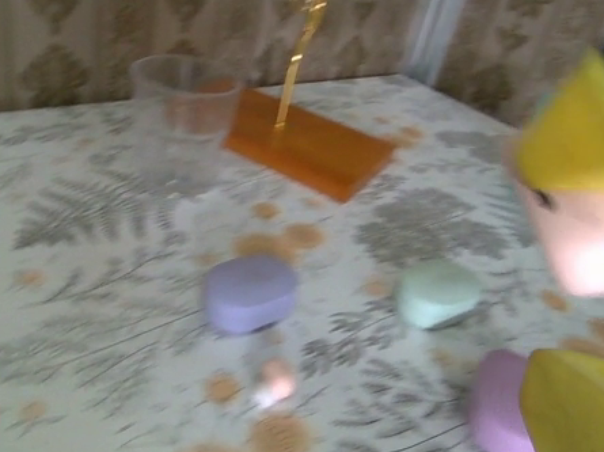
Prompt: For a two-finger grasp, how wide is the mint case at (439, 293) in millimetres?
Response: 40 millimeters.

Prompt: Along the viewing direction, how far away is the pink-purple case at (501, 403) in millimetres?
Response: 256 millimeters.

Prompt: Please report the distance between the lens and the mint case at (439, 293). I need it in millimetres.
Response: 325 millimeters.

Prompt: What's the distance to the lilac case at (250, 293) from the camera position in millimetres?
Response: 296 millimeters.

